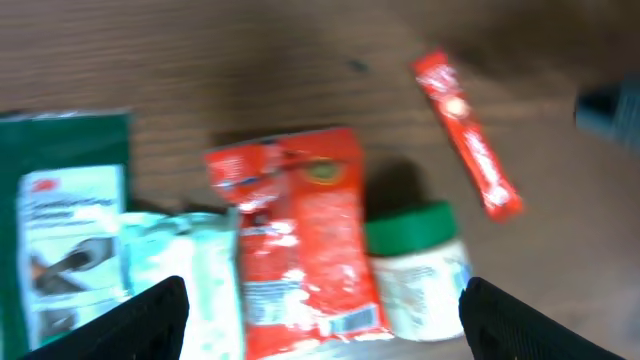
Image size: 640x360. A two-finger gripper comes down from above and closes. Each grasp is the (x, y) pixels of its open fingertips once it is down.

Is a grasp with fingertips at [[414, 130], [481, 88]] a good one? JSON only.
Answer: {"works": true}

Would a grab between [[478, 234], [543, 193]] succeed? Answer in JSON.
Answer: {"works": false, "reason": "slips"}

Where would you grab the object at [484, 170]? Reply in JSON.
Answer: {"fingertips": [[450, 160], [492, 144]]}

